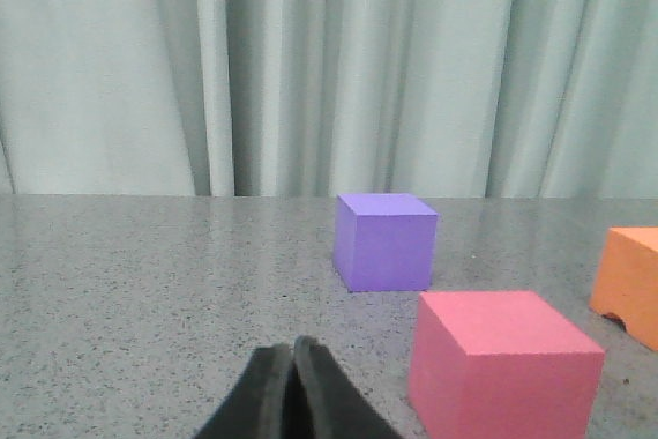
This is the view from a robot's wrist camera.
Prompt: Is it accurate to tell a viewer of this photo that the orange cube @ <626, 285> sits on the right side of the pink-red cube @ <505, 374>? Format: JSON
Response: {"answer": "yes"}

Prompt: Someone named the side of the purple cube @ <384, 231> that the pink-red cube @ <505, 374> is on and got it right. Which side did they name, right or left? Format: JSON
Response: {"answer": "right"}

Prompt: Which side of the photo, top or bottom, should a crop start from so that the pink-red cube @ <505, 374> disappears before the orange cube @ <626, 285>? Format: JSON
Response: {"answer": "bottom"}

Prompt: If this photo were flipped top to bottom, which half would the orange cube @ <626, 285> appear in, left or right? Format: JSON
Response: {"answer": "right"}

